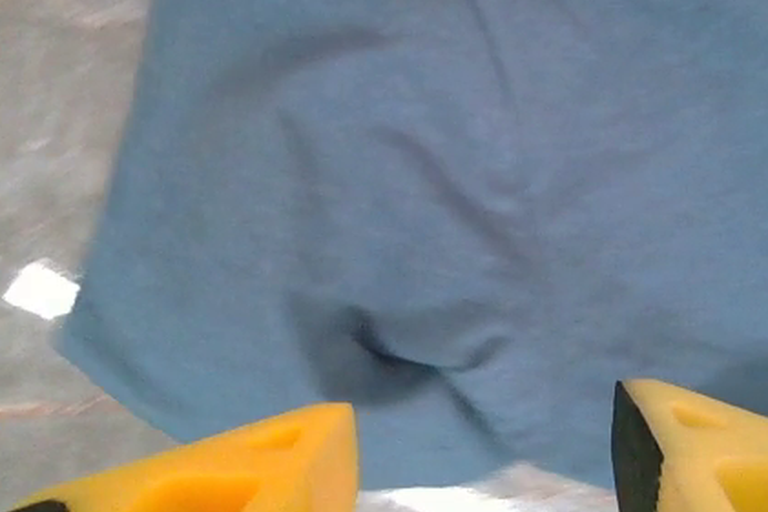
<question>How much does the wrist need to advance for the fingertips to be even with the blue cloth at (595, 51)?
A. 13.5 centimetres
B. 8.7 centimetres</question>
<answer>A</answer>
<question>how much up/down does the arm need to go, in the end effector's frame, to face the blue cloth at (595, 51) straight on</question>
<answer>Up 0.7 centimetres</answer>
<question>How far do the fingertips need to slide left or right to match up with the blue cloth at (595, 51)?
A. right 3.2 centimetres
B. left 3.2 centimetres</question>
<answer>A</answer>
